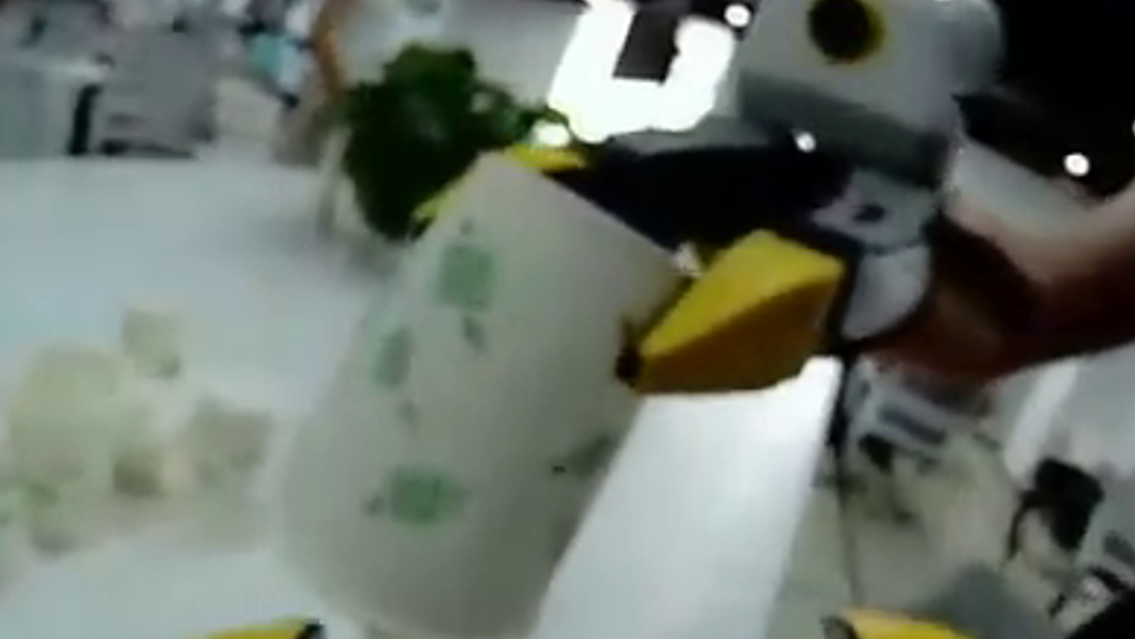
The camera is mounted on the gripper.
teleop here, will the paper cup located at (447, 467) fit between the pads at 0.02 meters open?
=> No
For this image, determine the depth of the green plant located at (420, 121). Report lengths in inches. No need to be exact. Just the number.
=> 27
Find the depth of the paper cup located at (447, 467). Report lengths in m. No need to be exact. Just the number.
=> 0.11
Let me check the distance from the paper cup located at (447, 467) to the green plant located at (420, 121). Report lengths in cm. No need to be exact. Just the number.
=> 66
